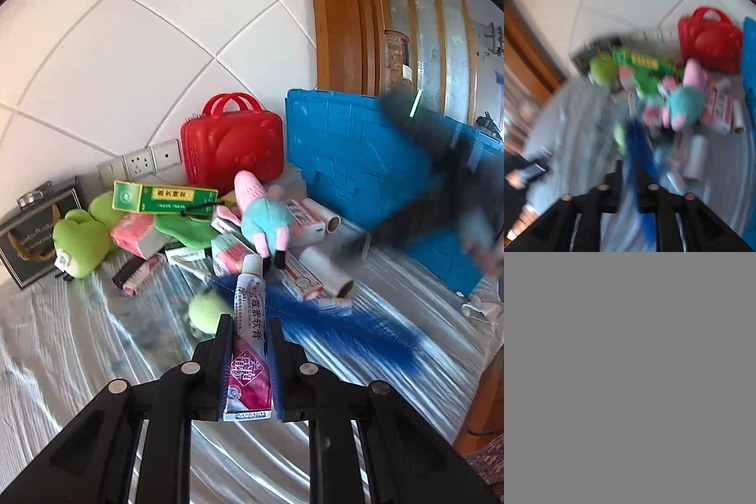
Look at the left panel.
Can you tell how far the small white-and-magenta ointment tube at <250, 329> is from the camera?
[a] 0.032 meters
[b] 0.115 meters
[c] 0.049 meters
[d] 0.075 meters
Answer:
[b] 0.115 meters
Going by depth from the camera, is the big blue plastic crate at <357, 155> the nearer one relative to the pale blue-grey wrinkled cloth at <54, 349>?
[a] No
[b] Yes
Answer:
[a] No
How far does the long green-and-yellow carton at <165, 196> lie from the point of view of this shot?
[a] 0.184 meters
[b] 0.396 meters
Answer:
[b] 0.396 meters
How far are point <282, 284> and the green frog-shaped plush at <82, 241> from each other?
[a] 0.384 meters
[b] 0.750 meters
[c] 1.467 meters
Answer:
[a] 0.384 meters
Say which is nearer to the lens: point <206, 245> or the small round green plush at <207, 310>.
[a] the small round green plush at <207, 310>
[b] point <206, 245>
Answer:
[a] the small round green plush at <207, 310>
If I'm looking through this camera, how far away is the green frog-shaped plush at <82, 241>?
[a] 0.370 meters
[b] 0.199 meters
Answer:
[a] 0.370 meters
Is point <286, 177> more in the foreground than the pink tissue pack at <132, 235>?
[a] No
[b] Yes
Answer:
[a] No
